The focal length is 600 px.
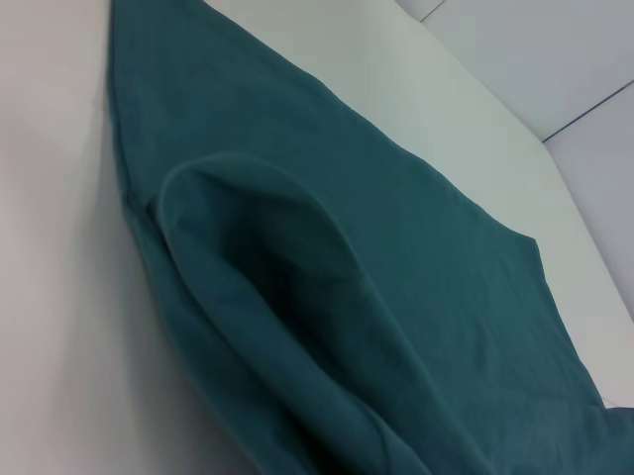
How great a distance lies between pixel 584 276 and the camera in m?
0.818

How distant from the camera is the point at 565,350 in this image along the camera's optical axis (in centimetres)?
57.9

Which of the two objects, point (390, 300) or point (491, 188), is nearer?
point (390, 300)

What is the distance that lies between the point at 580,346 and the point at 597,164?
0.500 meters

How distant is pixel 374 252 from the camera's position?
16.44 inches

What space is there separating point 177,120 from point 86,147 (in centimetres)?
6.8

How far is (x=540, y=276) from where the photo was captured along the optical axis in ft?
2.152

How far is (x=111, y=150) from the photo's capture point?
28.6 cm

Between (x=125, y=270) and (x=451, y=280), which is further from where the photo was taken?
(x=451, y=280)

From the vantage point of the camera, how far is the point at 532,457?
0.423 metres

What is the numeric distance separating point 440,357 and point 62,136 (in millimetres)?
268

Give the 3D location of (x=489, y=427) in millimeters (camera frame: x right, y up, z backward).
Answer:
(118, -123, -401)

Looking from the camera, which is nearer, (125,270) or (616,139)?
(125,270)

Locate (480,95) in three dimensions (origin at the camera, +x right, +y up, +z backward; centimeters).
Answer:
(26.2, 22.5, -93.4)

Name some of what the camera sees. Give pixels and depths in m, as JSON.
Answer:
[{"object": "shirt", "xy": [396, 278], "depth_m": 0.419}]

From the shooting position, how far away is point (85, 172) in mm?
267

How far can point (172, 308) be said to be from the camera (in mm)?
258

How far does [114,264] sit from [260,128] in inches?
6.79
